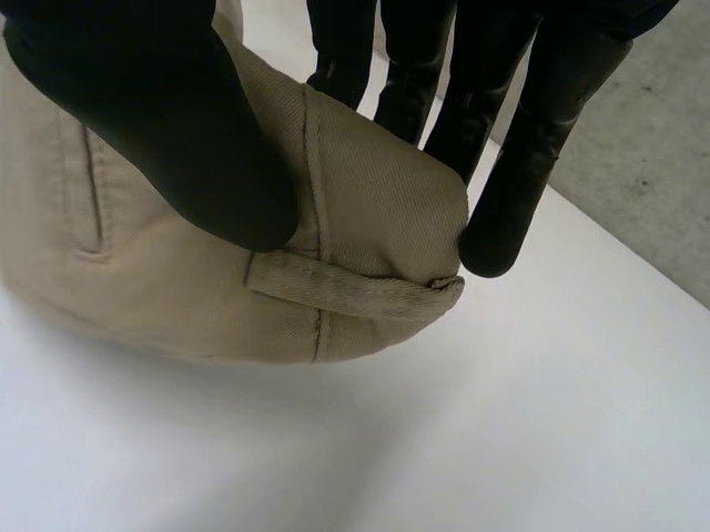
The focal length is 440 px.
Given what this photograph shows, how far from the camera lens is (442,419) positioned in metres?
0.279

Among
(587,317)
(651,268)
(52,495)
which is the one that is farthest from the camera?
(651,268)

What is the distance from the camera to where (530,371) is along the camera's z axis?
1.112ft

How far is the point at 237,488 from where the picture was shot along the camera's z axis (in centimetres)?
21.0

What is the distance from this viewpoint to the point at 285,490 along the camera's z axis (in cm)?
21.7

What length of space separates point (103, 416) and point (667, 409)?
0.430 m

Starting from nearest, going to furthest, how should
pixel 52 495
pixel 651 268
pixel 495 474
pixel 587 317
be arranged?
pixel 52 495 < pixel 495 474 < pixel 587 317 < pixel 651 268

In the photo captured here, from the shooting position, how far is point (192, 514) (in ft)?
0.647

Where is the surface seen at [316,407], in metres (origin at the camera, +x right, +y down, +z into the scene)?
(-0.020, 0.084, 0.253)

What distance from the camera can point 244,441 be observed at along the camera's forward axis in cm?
22.5

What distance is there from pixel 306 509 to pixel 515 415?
16.4cm

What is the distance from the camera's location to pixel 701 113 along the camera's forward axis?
0.515 meters

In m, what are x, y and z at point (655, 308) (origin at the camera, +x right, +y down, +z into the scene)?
(0.353, 0.054, 0.503)

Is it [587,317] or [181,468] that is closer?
[181,468]

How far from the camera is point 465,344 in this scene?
0.334 metres

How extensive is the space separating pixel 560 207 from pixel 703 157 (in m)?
0.166

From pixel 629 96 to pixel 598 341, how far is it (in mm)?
350

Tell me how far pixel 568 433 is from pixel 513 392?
0.154ft

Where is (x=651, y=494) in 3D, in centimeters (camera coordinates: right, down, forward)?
(20.9, 16.2, 30.2)

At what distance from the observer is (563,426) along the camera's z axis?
0.313m

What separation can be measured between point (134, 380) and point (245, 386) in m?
0.057

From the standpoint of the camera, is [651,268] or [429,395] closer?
[429,395]

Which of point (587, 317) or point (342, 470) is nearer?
point (342, 470)
